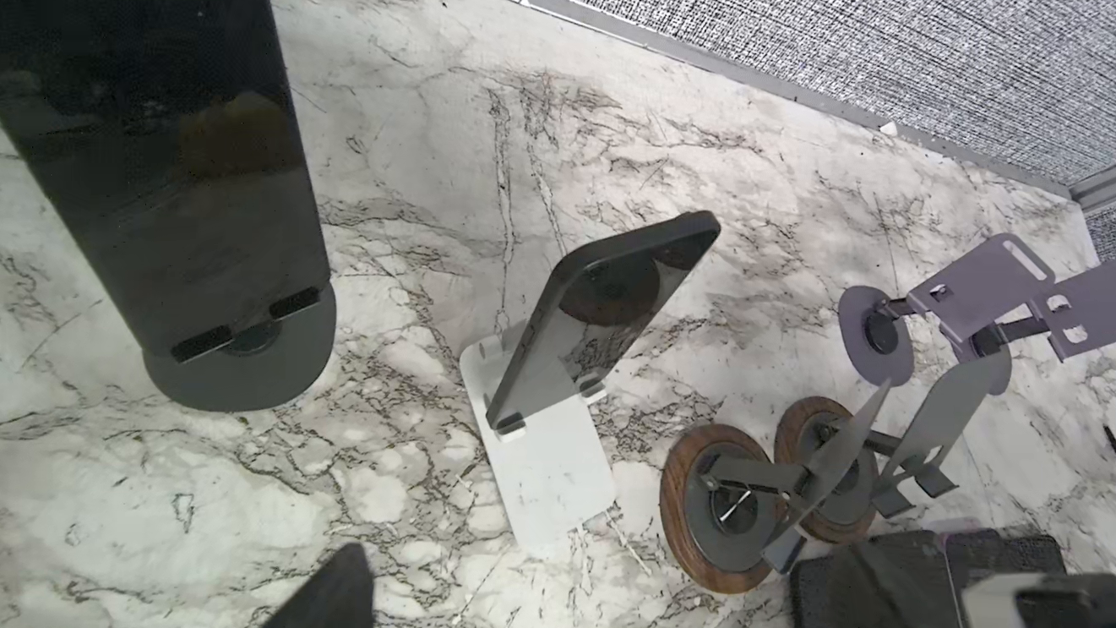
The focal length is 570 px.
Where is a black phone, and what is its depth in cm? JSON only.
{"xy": [117, 126], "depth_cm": 16.5}
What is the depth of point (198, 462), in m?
0.262
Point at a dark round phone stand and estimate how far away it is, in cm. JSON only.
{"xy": [239, 363], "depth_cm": 28.1}
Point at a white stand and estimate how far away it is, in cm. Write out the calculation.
Location: (552, 477)
Endpoints: (487, 455), (591, 420)
Span in the image = sqrt((591 - 487)**2 + (455 - 420)**2) = 110 px
True span ~ 6.4 cm
Distance from the camera = focal length * true span / span in the image = 570 * 6.4 / 110 = 33.2 cm
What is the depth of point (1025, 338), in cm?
52.9
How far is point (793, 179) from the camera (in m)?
0.511
